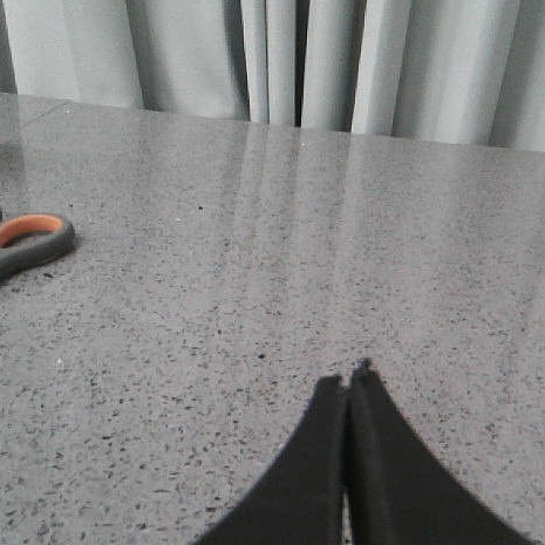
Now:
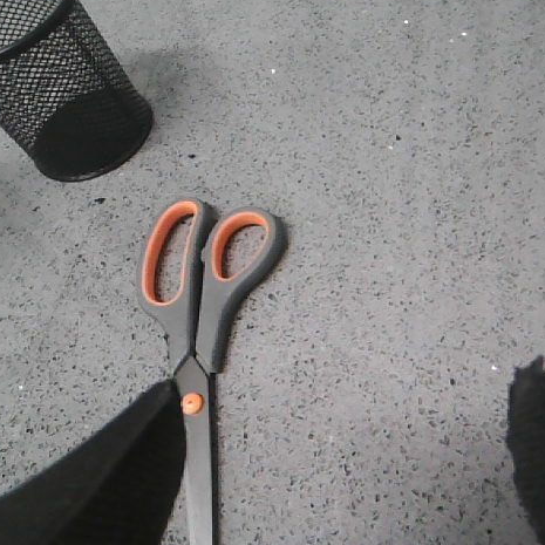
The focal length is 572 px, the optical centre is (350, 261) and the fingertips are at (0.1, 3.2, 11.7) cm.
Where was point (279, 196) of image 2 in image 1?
[78, 223]
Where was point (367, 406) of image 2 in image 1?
[128, 342]
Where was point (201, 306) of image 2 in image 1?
out of view
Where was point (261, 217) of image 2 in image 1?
[57, 219]
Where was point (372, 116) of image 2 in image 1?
[180, 196]
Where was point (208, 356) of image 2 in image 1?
out of view
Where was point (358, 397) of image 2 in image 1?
[120, 337]
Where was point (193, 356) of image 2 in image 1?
out of view
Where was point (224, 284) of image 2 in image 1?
out of view
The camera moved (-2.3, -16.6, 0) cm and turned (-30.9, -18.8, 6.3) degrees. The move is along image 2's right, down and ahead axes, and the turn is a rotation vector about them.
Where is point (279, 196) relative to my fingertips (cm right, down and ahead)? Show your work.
Same point in image 1: (78, 223)
Lens distortion: small
Without the rotation = (78, 223) rotated by (30.9, 18.8, -6.3) degrees = (238, -87)
Shift in y = -87 − 196 = -283 px
Pixels from centre = -87 − 261 = -348 px
Depth = (focal length × move down − pixels from centre × move ahead) / shift = (572 × (-16.6) − (-348) × 0) / (-283) = (-9495.2 − 0) / (-283) = -9495.2 / (-283) = 33.6 cm
Right of the camera = (x − centre x) × depth / focal length = (279 − 350) × 33.6 / 572 = -4.2 cm
Down from the camera = (y − centre y) × depth / focal length = (196 − 261) × 33.6 / 572 = -3.8 cm
From the fingertips = (right, down, depth) − fingertips = (-4.2, -3.8, 33.6) − (0.1, 3.2, 11.7) = (-4.3, -7.0, 21.9) cm
Between the fingers? no
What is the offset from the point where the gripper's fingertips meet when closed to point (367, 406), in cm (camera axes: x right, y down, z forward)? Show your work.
Same point in image 1: (128, 342)
Lens distortion: small
Without the rotation = (128, 342) rotated by (30.9, 18.8, -6.3) degrees = (315, 38)
Shift in y = 38 − 406 = -368 px
Pixels from centre = 38 − 261 = -223 px
Depth = (focal length × move down − pixels from centre × move ahead) / shift = (572 × (-16.6) − (-223) × 0) / (-368) = (-9495.2 − 0) / (-368) = -9495.2 / (-368) = 25.8 cm
Right of the camera = (x − centre x) × depth / focal length = (367 − 350) × 25.8 / 572 = 0.8 cm
Down from the camera = (y − centre y) × depth / focal length = (406 − 261) × 25.8 / 572 = 6.5 cm
From the fingertips = (right, down, depth) − fingertips = (0.8, 6.5, 25.8) − (0.1, 3.2, 11.7) = (0.7, 3.3, 14.1) cm
Between the fingers? no
